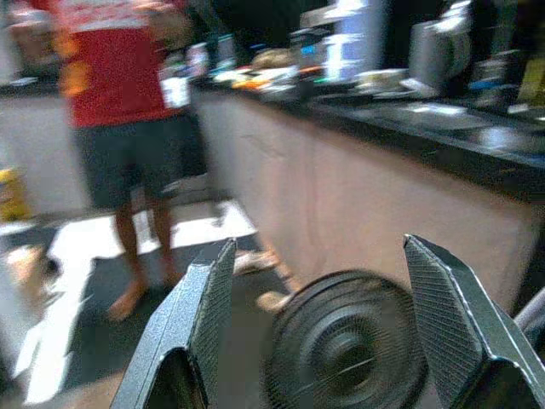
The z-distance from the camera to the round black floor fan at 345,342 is fifty-nine centimetres.
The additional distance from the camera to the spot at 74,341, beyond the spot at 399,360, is forty-eight centimetres.
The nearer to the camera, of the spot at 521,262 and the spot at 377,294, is the spot at 521,262.
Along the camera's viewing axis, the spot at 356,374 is fifty-nine centimetres out.
